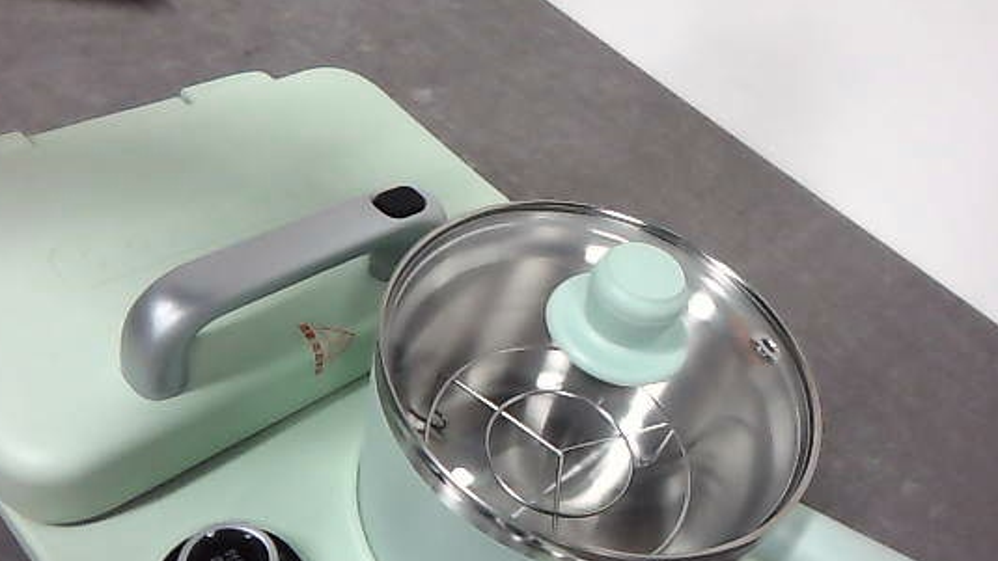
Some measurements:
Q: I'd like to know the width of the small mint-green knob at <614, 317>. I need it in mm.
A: Maybe 42 millimetres.
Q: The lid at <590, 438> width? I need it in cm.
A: Best guess: 15.2 centimetres.
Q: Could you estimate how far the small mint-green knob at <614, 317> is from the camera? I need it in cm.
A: Looks like 25.8 centimetres.
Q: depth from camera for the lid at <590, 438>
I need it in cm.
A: 34.5 centimetres.
